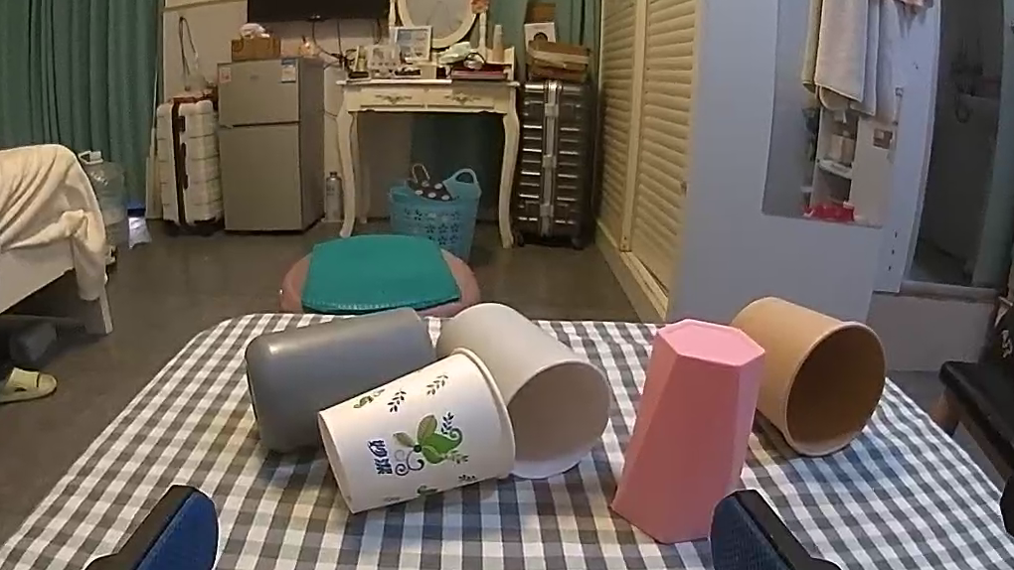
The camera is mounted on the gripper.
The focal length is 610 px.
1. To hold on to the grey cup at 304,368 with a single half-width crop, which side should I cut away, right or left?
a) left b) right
b
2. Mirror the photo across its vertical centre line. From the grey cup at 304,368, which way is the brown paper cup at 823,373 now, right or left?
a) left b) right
a
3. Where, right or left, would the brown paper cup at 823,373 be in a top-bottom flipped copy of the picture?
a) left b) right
b
